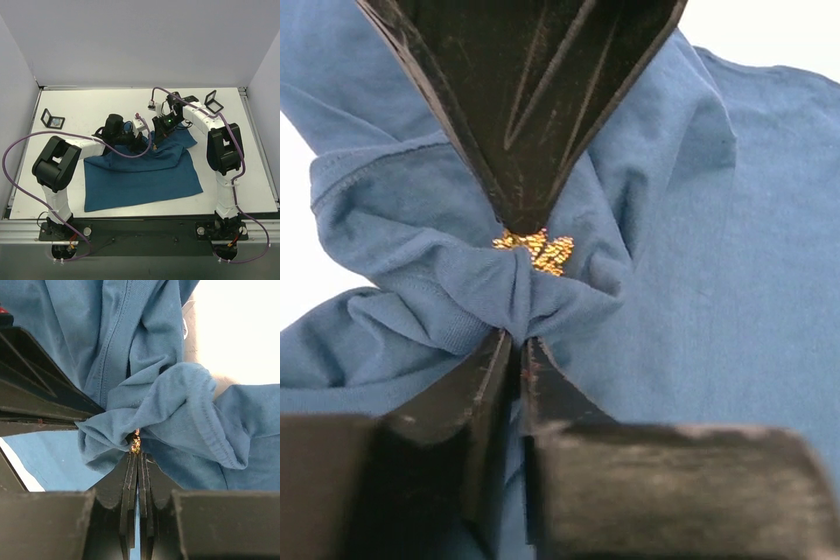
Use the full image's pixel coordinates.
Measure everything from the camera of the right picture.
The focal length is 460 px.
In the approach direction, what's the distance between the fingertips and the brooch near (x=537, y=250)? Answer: Projected onto the approach axis, the distance from the fingertips to the brooch near (x=537, y=250) comes to 2 cm.
